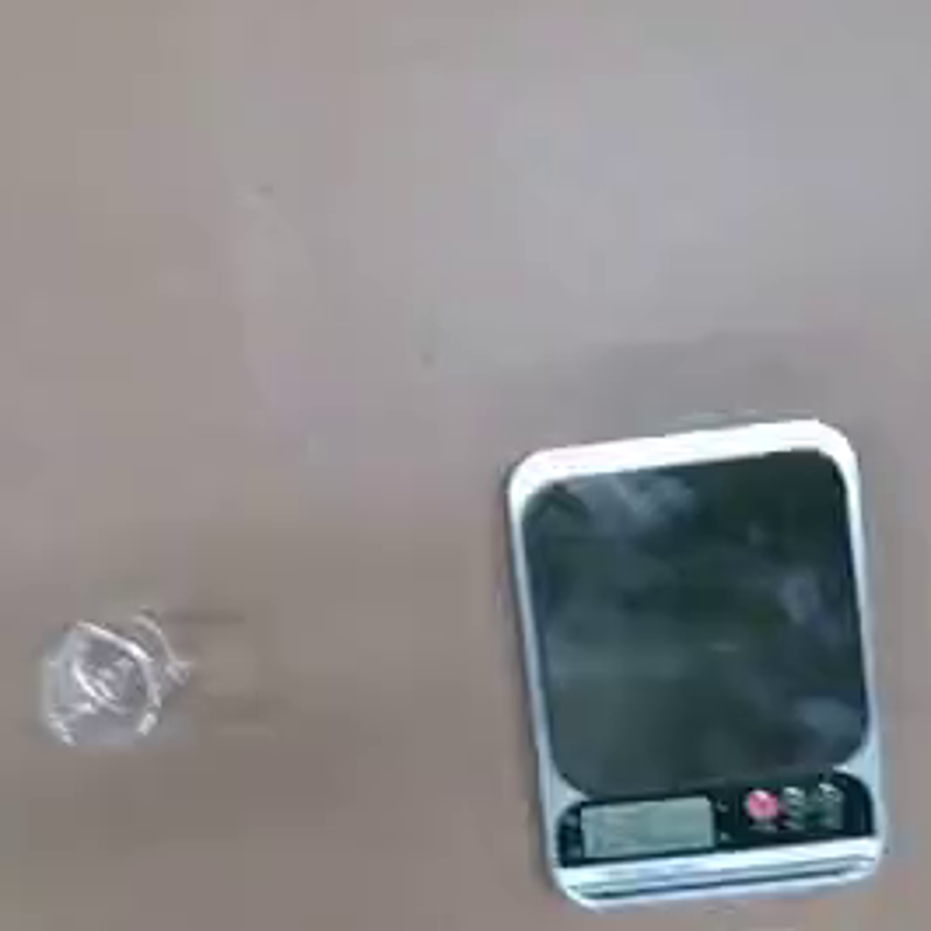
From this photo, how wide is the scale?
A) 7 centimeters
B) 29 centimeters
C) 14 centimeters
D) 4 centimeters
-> C
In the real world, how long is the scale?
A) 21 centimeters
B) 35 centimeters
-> A
